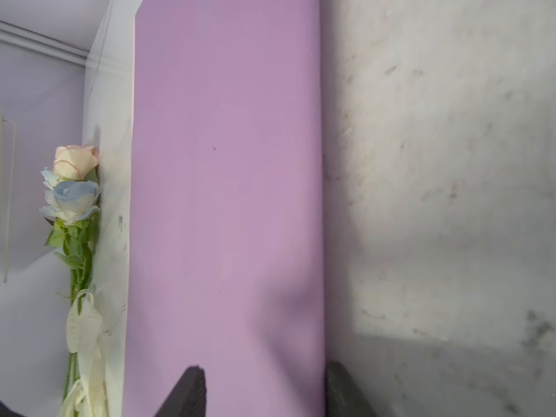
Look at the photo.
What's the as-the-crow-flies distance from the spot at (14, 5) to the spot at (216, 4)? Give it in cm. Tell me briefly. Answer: They're about 61.2 cm apart.
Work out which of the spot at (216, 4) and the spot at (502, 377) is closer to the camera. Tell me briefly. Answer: That would be the spot at (502, 377).
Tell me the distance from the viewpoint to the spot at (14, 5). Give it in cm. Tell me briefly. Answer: Looks like 50.6 cm.
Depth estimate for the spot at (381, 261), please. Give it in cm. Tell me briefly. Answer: About 8.7 cm.
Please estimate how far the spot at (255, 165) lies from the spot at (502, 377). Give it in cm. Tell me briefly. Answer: Best guess: 9.3 cm.
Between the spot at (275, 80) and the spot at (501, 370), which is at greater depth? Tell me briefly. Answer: That would be the spot at (275, 80).
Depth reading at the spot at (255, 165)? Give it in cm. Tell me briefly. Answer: About 12.0 cm.
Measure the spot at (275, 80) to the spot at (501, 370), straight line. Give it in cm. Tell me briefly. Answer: Approximately 10.2 cm.
